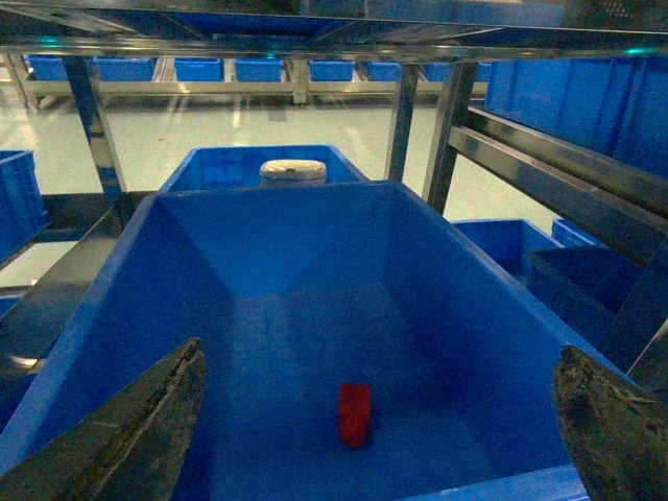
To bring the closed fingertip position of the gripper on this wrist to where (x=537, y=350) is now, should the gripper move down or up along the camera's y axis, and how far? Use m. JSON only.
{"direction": "down", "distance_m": 0.047}

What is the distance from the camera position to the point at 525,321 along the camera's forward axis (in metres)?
0.330

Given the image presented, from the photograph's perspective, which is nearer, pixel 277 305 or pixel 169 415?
pixel 169 415

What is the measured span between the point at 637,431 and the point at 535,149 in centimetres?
73.8

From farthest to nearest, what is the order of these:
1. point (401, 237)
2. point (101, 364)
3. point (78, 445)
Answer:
1. point (401, 237)
2. point (101, 364)
3. point (78, 445)

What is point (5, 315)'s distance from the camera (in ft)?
1.696

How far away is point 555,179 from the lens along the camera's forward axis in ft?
2.021

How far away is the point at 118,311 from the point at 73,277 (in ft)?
1.467

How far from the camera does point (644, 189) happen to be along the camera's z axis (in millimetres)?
506

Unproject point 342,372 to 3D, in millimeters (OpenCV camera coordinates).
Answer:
(2, 136, 502)

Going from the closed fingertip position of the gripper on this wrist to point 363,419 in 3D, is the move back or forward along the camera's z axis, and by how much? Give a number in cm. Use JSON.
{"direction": "forward", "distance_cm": 29.5}

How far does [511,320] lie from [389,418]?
0.175 m

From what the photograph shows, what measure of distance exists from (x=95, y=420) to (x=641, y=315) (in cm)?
42.7

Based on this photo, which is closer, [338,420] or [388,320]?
[338,420]

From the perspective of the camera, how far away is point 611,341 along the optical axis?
0.397 m

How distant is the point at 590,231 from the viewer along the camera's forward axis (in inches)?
21.98

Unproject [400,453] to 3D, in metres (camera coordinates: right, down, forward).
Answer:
(0.058, 0.189, 0.404)

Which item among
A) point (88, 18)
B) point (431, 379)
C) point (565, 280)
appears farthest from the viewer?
point (565, 280)

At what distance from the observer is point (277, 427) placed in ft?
1.416

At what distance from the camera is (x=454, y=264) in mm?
440

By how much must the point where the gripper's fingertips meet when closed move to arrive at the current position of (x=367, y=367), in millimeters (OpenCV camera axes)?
(24, 110, 408)

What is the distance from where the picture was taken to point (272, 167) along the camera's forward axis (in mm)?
845

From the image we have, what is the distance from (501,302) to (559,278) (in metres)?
0.490

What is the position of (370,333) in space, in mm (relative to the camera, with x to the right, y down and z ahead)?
(40, 101, 569)

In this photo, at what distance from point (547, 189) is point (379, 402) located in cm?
42.3

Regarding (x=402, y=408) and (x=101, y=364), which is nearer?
(x=101, y=364)

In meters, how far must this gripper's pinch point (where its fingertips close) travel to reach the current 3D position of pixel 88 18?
0.274
